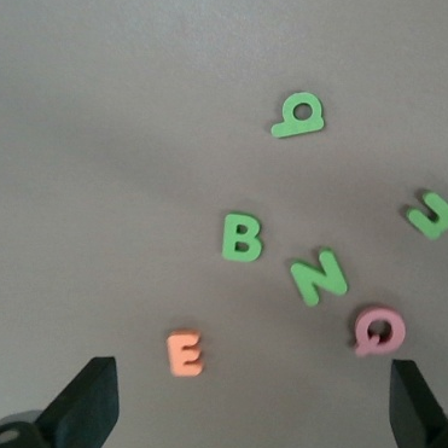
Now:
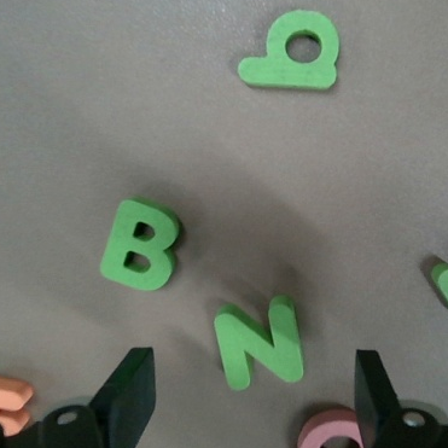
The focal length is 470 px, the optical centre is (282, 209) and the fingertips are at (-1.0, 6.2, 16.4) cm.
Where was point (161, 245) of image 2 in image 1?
[252, 234]
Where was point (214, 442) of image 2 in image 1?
[306, 341]
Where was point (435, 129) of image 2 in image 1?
[386, 135]
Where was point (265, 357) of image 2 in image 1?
[323, 283]
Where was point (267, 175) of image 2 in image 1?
[300, 183]
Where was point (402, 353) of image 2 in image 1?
[400, 264]
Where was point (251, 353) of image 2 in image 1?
[315, 283]
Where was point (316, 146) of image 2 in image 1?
[323, 160]
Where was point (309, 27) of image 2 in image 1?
[303, 100]
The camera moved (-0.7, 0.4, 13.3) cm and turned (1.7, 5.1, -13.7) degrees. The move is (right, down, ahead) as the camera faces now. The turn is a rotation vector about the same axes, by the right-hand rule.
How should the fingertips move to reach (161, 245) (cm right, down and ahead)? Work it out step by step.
Match in image 1: (252, 234)
Lens distortion: small
With the camera's turn undone = (252, 234) rotated by (-1.7, -5.1, 13.7) degrees = (203, 235)
Disparity in x = 203 - 161 = 42 px
Pixels from centre = 203 - 282 = -79 px
Depth = (focal length * move right - pixels from centre * move ahead) / disparity = (470 * (-0.7) - (-79) * 13.3) / 42 = (-329 - (-1050.7)) / 42 = 721.7 / 42 = 17.2 cm
Right of the camera = (x - centre x) * depth / focal length = (161 - 282) * 17.2 / 470 = -4.4 cm
Down from the camera = (y - centre y) * depth / focal length = (245 - 209) * 17.2 / 470 = 1.3 cm
From the fingertips = (right, down, depth) - fingertips = (-4.4, 1.3, 17.2) - (-1.0, 6.2, 16.4) = (-3.4, -4.9, 0.8) cm
If I closed now, would that point be between the fingertips? no
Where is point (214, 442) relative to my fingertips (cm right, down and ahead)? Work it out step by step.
Match in image 1: (306, 341)
Lens distortion: small
With the camera's turn undone = (306, 341) rotated by (-1.7, -5.1, 13.7) degrees = (231, 353)
Disparity in y = 353 - 442 = -89 px
Pixels from centre = 353 - 209 = 144 px
Depth = (focal length * move down - pixels from centre * move ahead) / disparity = (470 * 0.4 - 144 * 13.3) / (-89) = (188 - 1915.2) / (-89) = -1727.2 / (-89) = 19.4 cm
Right of the camera = (x - centre x) * depth / focal length = (214 - 282) * 19.4 / 470 = -2.8 cm
Down from the camera = (y - centre y) * depth / focal length = (442 - 209) * 19.4 / 470 = 9.6 cm
From the fingertips = (right, down, depth) - fingertips = (-2.8, 9.6, 19.4) - (-1.0, 6.2, 16.4) = (-1.8, 3.4, 3.0) cm
If I closed now, would that point be between the fingertips? no
